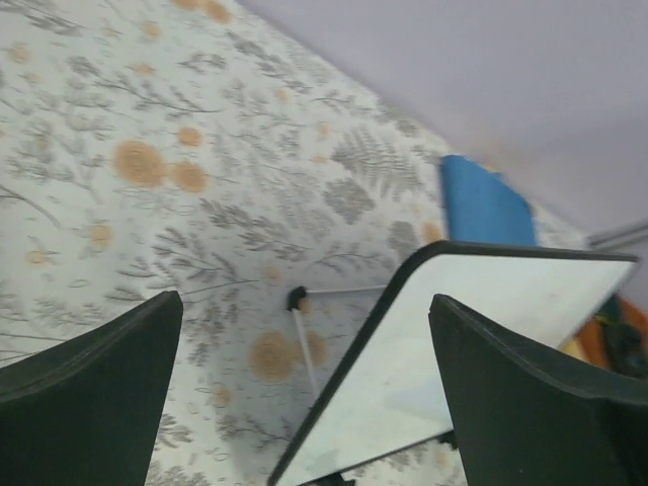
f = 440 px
Question: Depth estimate for the surface at (114,385), please.
A. 0.069 m
B. 0.096 m
Answer: B. 0.096 m

Question: Report the depth value at the surface at (150,393).
A. 0.034 m
B. 0.063 m
C. 0.219 m
D. 0.118 m
Answer: D. 0.118 m

Question: camera to the surface at (145,82) distance pls
A. 0.121 m
B. 0.359 m
C. 0.208 m
Answer: B. 0.359 m

Question: Can you estimate how far the surface at (624,102) is from the surface at (145,82)?
A. 0.599 m
B. 1.101 m
C. 2.024 m
D. 3.721 m
Answer: A. 0.599 m

Question: how far away is the surface at (624,102) from the camera in this shot
A. 0.169 m
B. 0.315 m
C. 0.587 m
Answer: C. 0.587 m

Question: How far away does the surface at (487,151) sit from the point where this was shot?
A. 0.983 m
B. 0.485 m
C. 0.690 m
Answer: C. 0.690 m

Question: Out of the surface at (71,442) and the surface at (375,462), which one is the farther away?
A. the surface at (71,442)
B. the surface at (375,462)
Answer: B. the surface at (375,462)

Question: What's the distance between the surface at (487,151) and the surface at (150,393)?
A. 0.675 m
B. 1.307 m
Answer: A. 0.675 m

